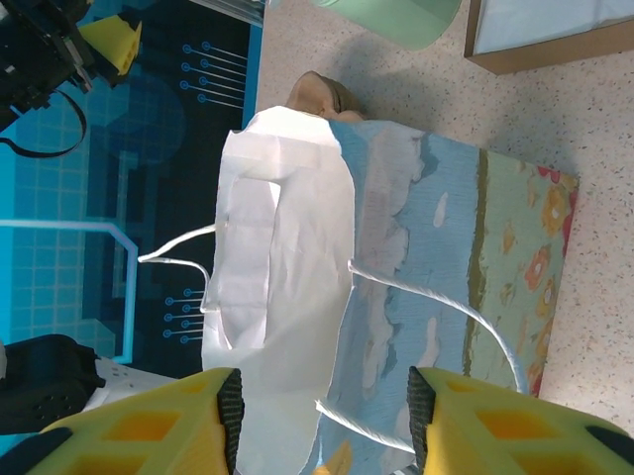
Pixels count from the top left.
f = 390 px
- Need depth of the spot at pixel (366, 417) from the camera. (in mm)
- roughly 210 millimeters
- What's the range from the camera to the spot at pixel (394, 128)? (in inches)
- roughly 7.7 inches
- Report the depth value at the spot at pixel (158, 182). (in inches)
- roughly 31.7 inches
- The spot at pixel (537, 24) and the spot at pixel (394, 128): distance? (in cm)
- roughly 21.6 centimeters
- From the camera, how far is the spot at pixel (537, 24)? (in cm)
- roughly 31.1 centimeters
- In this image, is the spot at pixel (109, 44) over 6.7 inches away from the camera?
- yes
